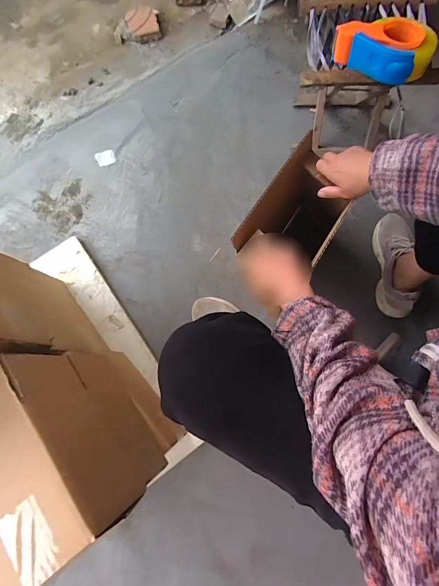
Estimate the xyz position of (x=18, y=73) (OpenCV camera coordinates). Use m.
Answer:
(-0.624, -0.703, 1.083)

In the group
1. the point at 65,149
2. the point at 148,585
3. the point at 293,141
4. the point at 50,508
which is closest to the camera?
the point at 50,508

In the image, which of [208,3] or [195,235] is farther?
[208,3]

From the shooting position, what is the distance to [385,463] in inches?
8.75

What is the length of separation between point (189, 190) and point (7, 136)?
60.8 centimetres

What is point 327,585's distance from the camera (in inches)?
25.71

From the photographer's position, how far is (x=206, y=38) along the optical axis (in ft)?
3.31

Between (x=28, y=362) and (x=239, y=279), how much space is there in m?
0.44

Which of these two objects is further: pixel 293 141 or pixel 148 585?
pixel 293 141

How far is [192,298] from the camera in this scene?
83.0 cm

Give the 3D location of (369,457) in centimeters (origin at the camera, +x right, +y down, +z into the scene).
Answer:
(11.1, 11.8, 23.0)

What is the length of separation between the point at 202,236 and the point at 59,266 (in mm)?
362

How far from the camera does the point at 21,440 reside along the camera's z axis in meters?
0.41

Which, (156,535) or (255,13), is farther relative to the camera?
(255,13)

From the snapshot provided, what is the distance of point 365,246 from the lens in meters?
0.79

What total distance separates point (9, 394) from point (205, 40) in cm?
112.6

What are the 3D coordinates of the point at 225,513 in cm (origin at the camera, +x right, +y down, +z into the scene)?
(2.1, 44.8, 70.3)

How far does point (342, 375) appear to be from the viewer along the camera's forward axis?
296mm

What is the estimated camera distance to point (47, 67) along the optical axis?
1065mm

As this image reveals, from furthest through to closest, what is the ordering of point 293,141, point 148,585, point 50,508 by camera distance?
point 293,141 → point 148,585 → point 50,508

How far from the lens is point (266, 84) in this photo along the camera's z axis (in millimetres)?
886

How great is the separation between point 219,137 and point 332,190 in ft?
1.54

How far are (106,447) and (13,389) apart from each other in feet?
0.48
